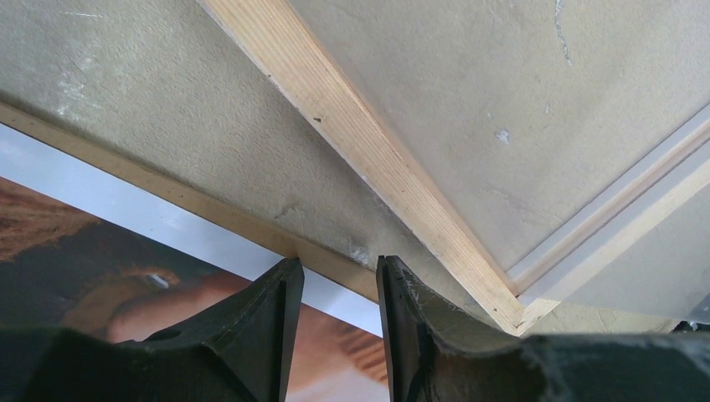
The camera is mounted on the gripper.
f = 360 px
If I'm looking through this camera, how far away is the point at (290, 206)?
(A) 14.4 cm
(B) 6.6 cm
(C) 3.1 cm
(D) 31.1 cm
(A) 14.4 cm
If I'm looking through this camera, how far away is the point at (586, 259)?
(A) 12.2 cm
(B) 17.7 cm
(B) 17.7 cm
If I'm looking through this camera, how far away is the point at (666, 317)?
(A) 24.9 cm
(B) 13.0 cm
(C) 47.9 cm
(A) 24.9 cm
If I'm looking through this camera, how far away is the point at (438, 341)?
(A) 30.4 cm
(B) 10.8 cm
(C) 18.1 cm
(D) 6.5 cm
(D) 6.5 cm
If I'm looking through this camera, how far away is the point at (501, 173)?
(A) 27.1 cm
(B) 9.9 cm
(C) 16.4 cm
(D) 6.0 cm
(C) 16.4 cm
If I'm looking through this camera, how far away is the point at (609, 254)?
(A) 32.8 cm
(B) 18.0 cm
(B) 18.0 cm
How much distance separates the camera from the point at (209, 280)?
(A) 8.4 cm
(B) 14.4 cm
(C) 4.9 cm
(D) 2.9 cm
(B) 14.4 cm
